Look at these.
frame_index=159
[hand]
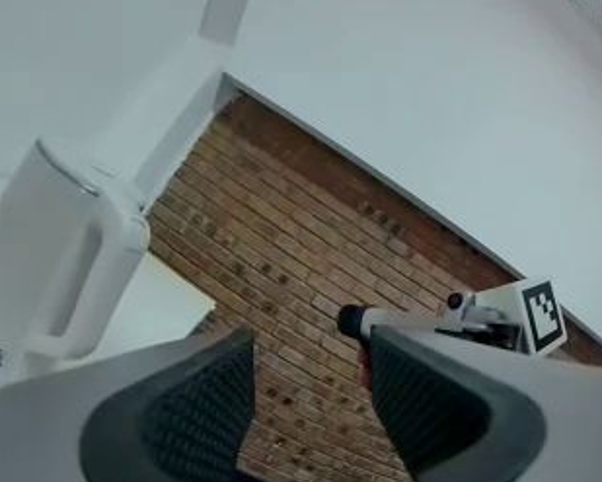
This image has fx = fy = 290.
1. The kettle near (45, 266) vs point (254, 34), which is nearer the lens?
the kettle near (45, 266)
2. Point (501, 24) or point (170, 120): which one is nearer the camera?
point (170, 120)
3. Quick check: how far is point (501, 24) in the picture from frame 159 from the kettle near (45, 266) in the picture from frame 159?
177.0 cm
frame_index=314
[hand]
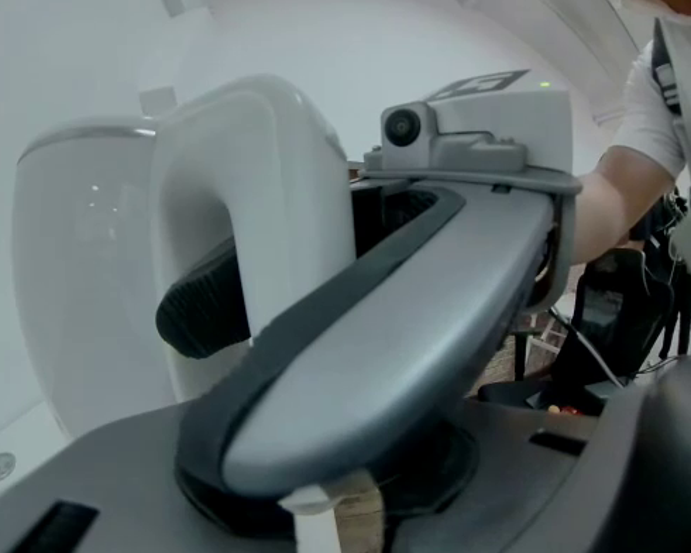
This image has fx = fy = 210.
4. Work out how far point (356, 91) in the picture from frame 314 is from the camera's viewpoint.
76.9 cm
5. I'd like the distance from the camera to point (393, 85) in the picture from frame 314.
80.4 cm
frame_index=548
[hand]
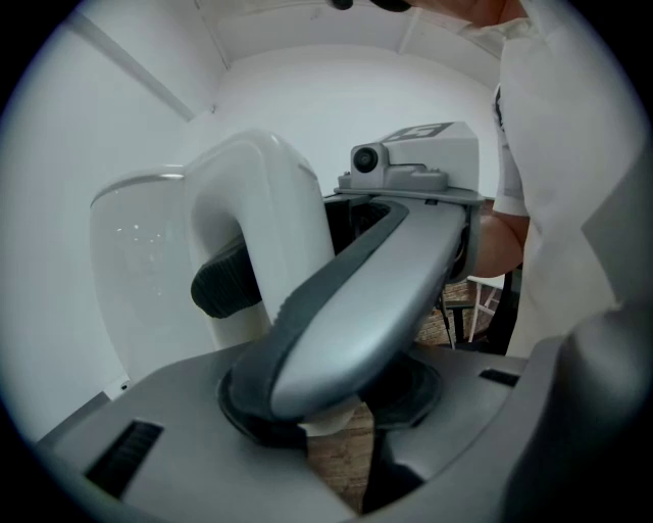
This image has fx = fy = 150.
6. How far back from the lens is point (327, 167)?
84.7 cm
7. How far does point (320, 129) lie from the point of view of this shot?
82.1 cm
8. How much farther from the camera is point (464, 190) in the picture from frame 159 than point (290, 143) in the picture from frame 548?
18.3 cm
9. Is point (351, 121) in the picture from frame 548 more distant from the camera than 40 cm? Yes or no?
yes
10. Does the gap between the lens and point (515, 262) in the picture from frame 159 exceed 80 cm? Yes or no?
yes
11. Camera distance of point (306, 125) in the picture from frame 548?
81.7 cm
